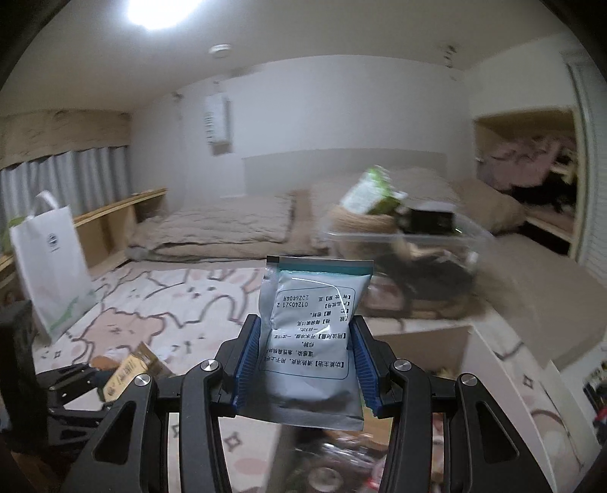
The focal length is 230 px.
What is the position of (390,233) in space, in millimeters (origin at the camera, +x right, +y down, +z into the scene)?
(166, -55, 439)

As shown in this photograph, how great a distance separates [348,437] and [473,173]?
1.530 meters

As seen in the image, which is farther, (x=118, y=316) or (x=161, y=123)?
(x=161, y=123)

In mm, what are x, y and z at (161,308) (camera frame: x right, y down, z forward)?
(-439, 145, 604)

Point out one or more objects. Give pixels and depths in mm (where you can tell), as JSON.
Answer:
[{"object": "pale blue sachet", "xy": [313, 338], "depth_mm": 109}, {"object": "white tote bag", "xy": [49, 262]}]

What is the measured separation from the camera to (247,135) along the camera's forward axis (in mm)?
1130

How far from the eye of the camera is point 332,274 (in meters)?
0.135

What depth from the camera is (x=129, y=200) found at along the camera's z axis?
94.4 cm

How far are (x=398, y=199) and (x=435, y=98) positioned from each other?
1130mm

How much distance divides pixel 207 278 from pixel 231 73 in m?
1.154

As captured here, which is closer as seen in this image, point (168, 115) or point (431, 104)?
point (431, 104)

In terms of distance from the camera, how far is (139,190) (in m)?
1.277

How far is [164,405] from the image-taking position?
0.063 metres

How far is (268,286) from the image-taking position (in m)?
0.137

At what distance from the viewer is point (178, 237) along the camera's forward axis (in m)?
0.903

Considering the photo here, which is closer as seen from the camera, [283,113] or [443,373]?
[443,373]

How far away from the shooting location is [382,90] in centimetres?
98.1

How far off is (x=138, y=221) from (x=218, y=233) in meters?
0.751
